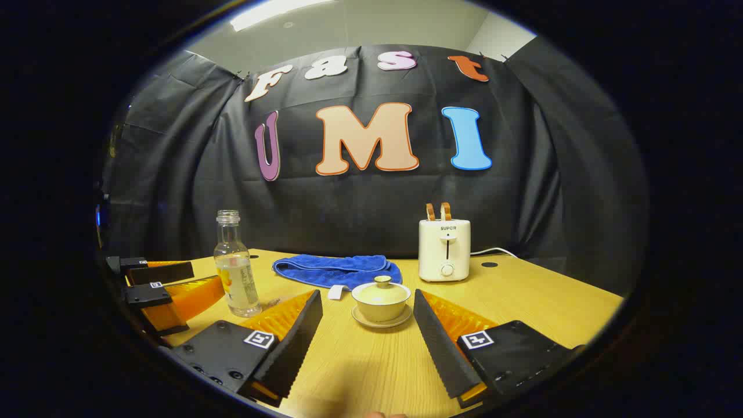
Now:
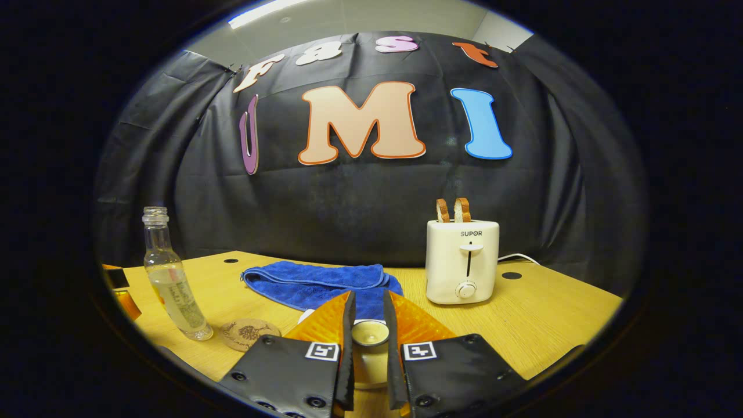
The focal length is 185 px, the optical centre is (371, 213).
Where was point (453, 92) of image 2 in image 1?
[443, 110]
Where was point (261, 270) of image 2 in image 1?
[289, 261]
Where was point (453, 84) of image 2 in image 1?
[444, 103]
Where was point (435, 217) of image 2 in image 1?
[425, 217]
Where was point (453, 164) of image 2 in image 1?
[441, 174]
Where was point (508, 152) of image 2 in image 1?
[488, 163]
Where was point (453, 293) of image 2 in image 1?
[437, 272]
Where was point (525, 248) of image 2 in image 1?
[503, 243]
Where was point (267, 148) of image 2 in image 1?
[286, 159]
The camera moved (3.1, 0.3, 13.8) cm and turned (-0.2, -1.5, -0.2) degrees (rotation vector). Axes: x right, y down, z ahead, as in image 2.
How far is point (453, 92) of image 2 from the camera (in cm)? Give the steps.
Match in image 1: (443, 110)
Lens distortion: too large to triangulate
Depth ≈ 48.0 cm
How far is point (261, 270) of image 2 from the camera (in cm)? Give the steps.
Match in image 1: (289, 261)
Lens distortion: too large to triangulate
Depth ≈ 37.1 cm
